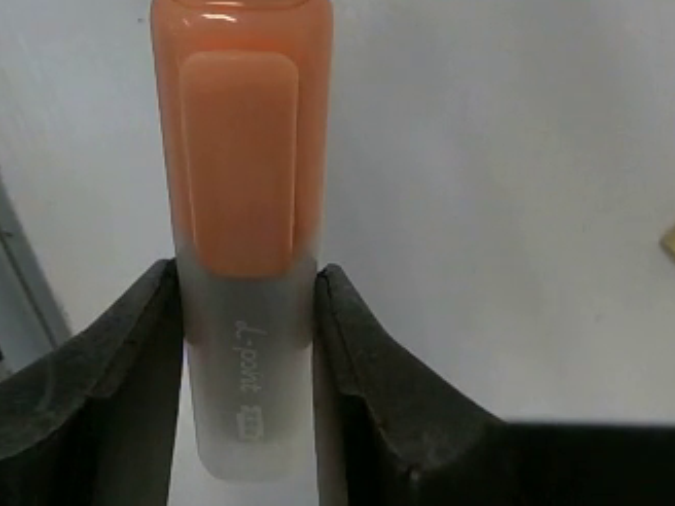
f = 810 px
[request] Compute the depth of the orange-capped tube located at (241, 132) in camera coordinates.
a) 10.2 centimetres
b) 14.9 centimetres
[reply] a)
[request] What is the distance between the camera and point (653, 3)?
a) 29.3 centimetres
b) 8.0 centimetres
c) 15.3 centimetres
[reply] a)
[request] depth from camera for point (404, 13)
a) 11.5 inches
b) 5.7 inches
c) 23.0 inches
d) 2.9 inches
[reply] a)
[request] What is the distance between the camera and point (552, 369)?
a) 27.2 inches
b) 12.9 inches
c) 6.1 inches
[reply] b)
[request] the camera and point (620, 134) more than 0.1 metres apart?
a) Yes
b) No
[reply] a)
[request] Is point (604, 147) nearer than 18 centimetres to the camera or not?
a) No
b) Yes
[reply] a)
